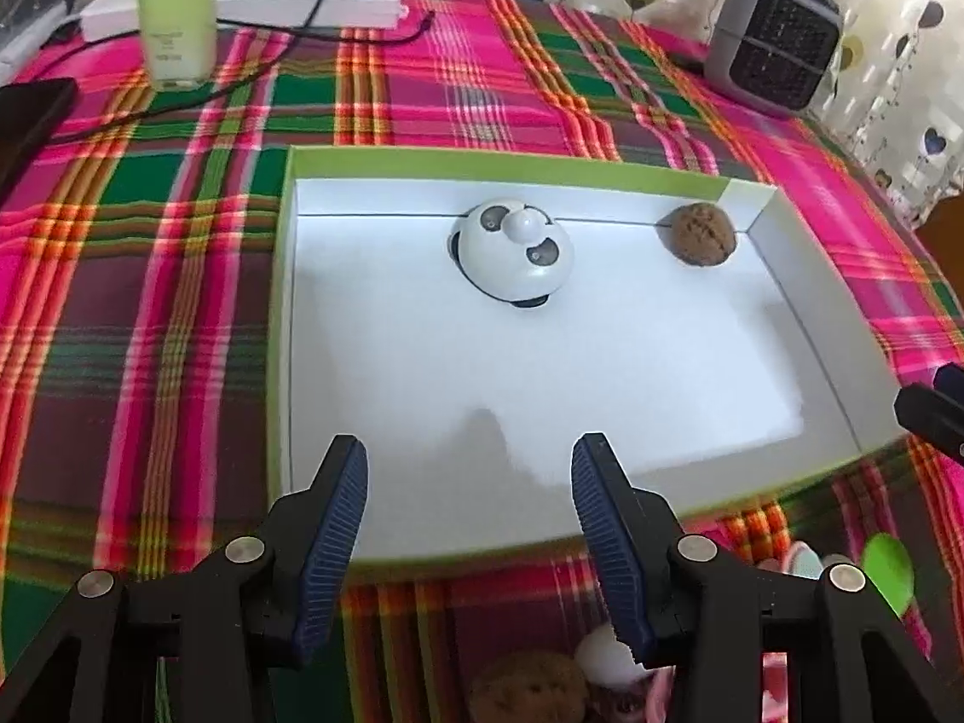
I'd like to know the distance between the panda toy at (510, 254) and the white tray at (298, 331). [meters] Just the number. 0.080
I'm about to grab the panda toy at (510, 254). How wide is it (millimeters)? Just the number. 46
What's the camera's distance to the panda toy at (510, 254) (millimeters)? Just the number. 190
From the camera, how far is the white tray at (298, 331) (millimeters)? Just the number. 173
